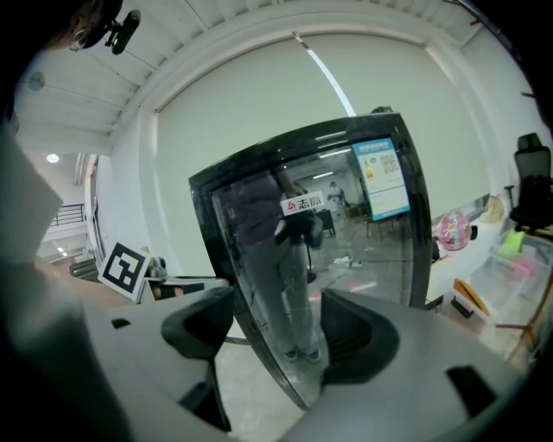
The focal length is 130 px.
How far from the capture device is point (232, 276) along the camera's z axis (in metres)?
0.208

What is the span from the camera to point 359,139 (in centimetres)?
14.6

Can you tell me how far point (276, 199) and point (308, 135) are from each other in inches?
3.96

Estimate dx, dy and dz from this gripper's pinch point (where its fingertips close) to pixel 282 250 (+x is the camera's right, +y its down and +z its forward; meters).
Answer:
(0.013, -0.012, 0.083)

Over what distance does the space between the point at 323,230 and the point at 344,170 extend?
88 mm

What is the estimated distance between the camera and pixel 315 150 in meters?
0.163

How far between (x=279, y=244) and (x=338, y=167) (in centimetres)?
13.7

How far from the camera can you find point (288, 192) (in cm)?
17.9

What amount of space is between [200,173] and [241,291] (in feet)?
0.712

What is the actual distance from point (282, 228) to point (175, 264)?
4.567 feet

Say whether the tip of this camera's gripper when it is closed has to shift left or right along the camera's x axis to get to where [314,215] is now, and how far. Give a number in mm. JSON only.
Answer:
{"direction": "right", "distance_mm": 58}

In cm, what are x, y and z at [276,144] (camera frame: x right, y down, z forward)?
(-0.3, -11.0, 16.8)

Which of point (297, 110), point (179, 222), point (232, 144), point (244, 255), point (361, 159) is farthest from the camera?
point (179, 222)

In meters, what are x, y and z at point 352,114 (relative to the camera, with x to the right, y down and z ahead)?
(0.492, -0.721, 0.648)

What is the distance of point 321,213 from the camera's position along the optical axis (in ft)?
0.571

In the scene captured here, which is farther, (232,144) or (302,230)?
(232,144)

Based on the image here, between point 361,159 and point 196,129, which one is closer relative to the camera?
point 361,159

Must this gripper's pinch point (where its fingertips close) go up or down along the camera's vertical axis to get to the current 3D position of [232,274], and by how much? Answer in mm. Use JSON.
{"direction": "down", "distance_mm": 36}

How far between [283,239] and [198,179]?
0.176 m

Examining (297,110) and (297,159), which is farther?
(297,110)

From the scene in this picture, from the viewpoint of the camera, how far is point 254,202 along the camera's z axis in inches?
7.42

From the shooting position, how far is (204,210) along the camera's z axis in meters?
0.203

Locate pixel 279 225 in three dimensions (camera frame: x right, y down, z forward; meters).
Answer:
(0.002, 0.004, 0.186)

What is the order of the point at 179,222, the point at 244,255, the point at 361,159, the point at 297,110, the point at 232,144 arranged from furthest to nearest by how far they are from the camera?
the point at 179,222 → the point at 232,144 → the point at 297,110 → the point at 244,255 → the point at 361,159

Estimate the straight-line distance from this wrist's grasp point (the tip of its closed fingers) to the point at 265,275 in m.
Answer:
0.093

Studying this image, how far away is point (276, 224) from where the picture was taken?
0.614 ft

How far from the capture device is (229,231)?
8.05 inches
